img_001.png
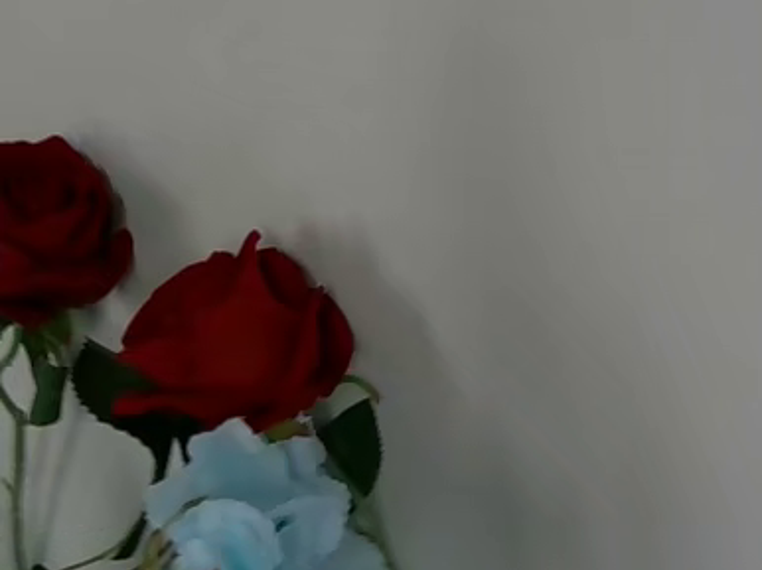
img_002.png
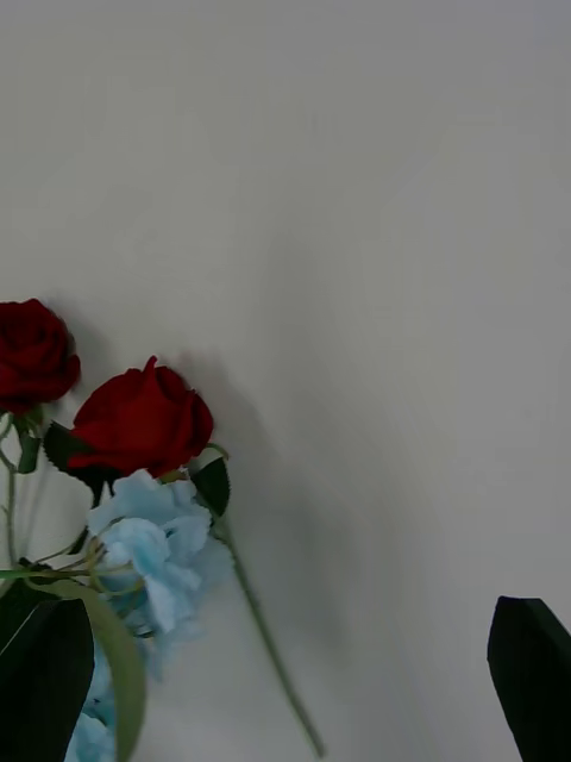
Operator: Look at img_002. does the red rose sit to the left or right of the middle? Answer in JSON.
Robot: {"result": "left"}
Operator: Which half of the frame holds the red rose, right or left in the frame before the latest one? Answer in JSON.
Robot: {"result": "left"}
